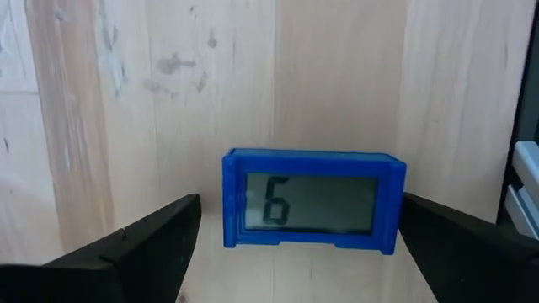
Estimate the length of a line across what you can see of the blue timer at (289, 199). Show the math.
Actual size ≈ 6.2 cm
Endpoints: (222, 196), (400, 204)
Size in pixels = √((400 - 222)² + (204 - 196)²) = 178 px
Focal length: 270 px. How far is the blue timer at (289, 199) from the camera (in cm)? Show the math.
Depth = focal length × actual size / size in pixels = 270 × 6.2 / 178 = 9.4 cm
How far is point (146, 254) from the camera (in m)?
0.069
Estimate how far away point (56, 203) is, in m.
0.112
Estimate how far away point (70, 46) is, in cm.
10.1
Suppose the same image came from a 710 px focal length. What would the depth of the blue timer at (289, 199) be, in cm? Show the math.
Depth = focal length × actual size / size in pixels = 710 × 6.2 / 178 = 24.7 cm
